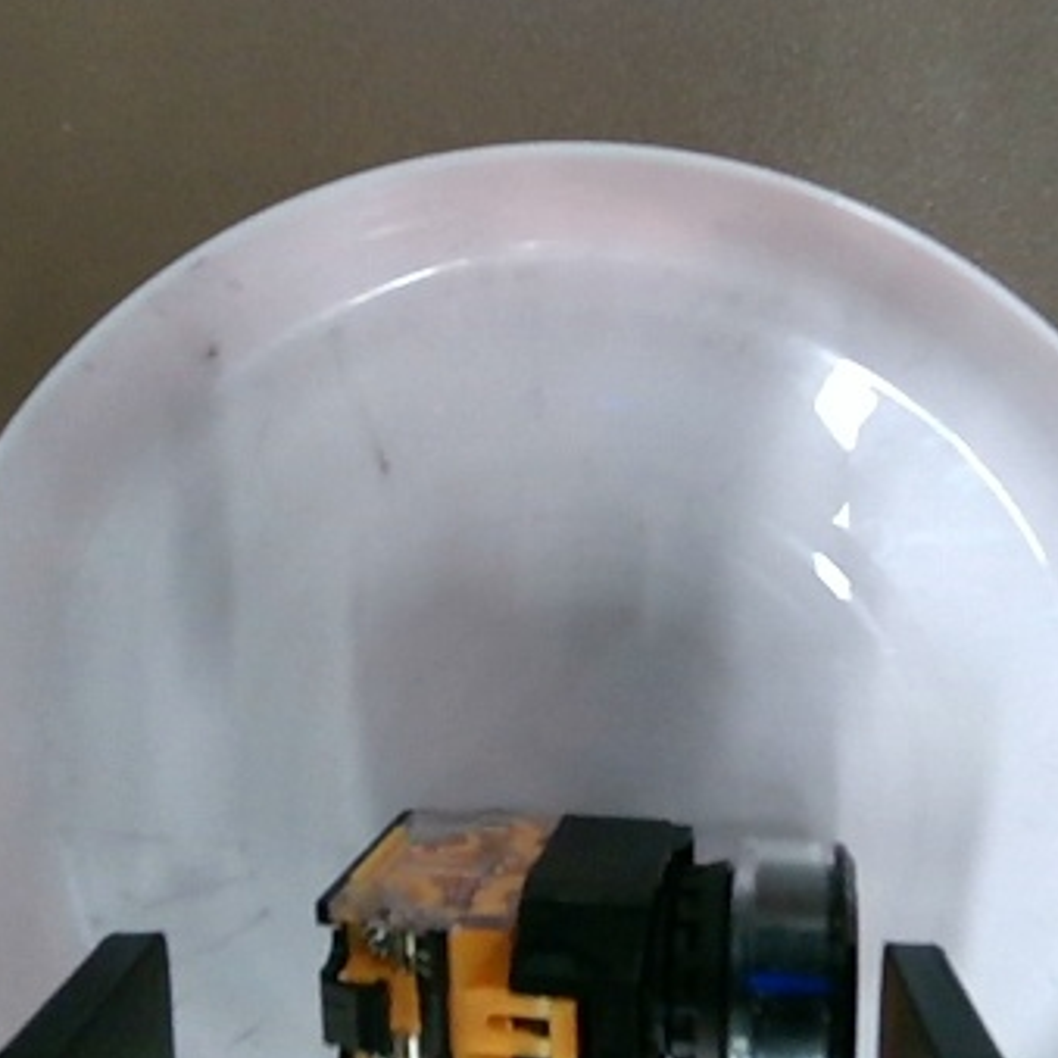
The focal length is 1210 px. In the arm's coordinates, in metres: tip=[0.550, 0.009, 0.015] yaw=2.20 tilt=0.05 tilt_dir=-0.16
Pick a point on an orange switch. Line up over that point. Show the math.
Orange switch: at (582, 997)
Going straight down, the gripper lands at: (536, 972)
Error right in the picture ≈ 0.007 m
Error up in the picture ≈ 0.005 m (as if seen from straight overhead; perspective puts the point's pixel below the landing spot)
Picture right, in the arm's axes = (cos(yaw), sin(yaw)) = (cos(2.20), sin(2.20)) = (-0.589, 0.808)
Picture up, in the arm's axes = (-sin(yaw), cos(yaw)) = (-0.808, -0.589)
Move = error right × picture right + error up × picture up = 0.007 × (-0.589, 0.808) + 0.005 × (-0.808, -0.589) = (-0.008, 0.003) m
Goal = tip + move = (0.550, 0.009) + (-0.008, 0.003) = (0.542, 0.012) m
Distance to move = √((-0.008)² + 0.003²) = 0.009 m
Lined up already (within 0.02 m)? 0.009 < 0.02, so yes
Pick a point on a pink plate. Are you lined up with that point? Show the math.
Pink plate: at (547, 497)
Going straight down, the gripper lands at: (536, 972)
Error right in the picture ≈ 0.002 m
Error up in the picture ≈ 0.062 m
Picture right, in the arm's axes = (cos(yaw), sin(yaw)) = (cos(2.20), sin(2.20)) = (-0.589, 0.808)
Picture up, in the arm's axes = (-sin(yaw), cos(yaw)) = (-0.808, -0.589)
Move = error right × picture right + error up × picture up = 0.002 × (-0.589, 0.808) + 0.062 × (-0.808, -0.589) = (-0.051, -0.035) m
Goal = tip + move = (0.550, 0.009) + (-0.051, -0.035) = (0.499, -0.026) m
Distance to move = √((-0.051)² + (-0.035)²) = 0.062 m
Lined up (within 0.02 m)? 0.062 ≥ 0.02, so no
